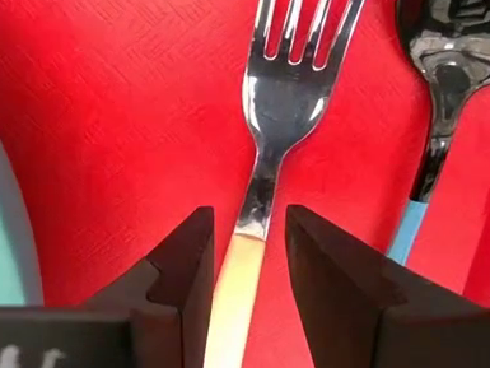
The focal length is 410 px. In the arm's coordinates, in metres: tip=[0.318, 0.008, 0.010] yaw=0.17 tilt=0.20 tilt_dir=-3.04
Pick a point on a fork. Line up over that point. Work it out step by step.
Fork: at (289, 85)
Going straight down, the gripper lands at: (247, 218)
Gap right in the image ~ 0.009 m
Gap up in the image ~ 0.035 m
Image right, in the arm's axes = (cos(yaw), sin(yaw)) = (cos(0.17), sin(0.17)) = (0.986, 0.169)
Image up, in the arm's axes = (-sin(yaw), cos(yaw)) = (-0.169, 0.986)
Move = gap right * image right + gap up * image up = 0.009 * (0.986, 0.169) + 0.035 * (-0.169, 0.986) = (0.003, 0.036) m
New position = tip + move = (0.318, 0.008) + (0.003, 0.036) = (0.321, 0.044) m
Distance to move = sqrt(0.003**2 + 0.036**2) = 0.036 m
Lined up already (within 0.02 m)? 0.036 >= 0.02, so no
